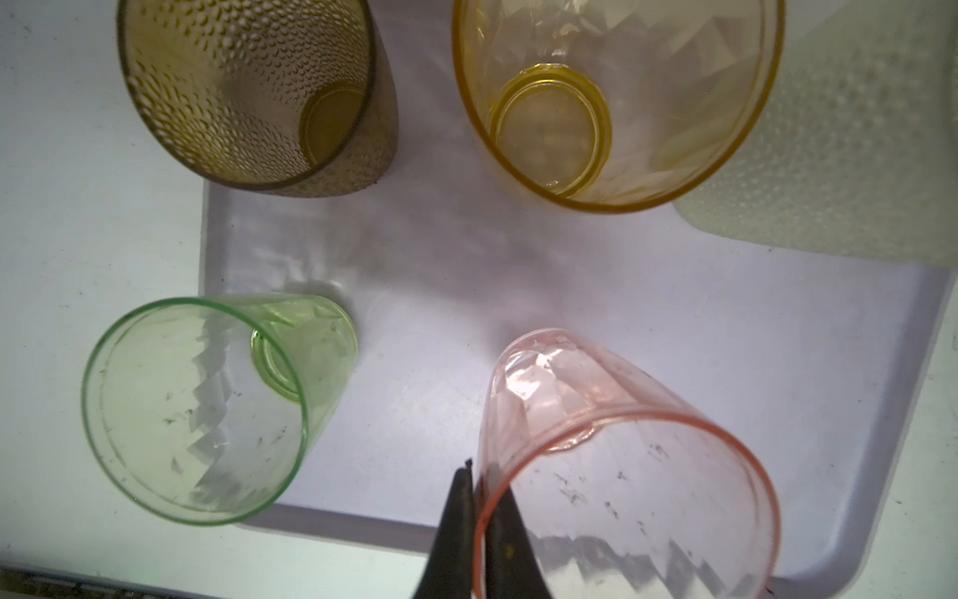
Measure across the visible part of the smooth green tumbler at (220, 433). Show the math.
Actual size: about 7.3 cm
Edge pixels: (217, 297), (223, 523)
Size in pixels = sqrt((223 - 217)^2 + (523 - 297)^2) = 226 px
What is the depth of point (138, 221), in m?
0.179
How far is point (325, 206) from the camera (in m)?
0.177
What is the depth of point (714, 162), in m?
0.088
